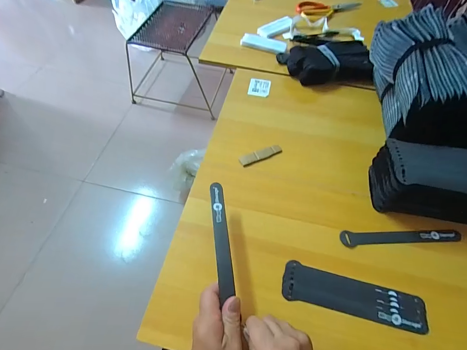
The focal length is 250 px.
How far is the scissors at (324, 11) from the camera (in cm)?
79.6
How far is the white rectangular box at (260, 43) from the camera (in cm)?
67.1
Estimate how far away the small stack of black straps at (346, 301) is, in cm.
36.0
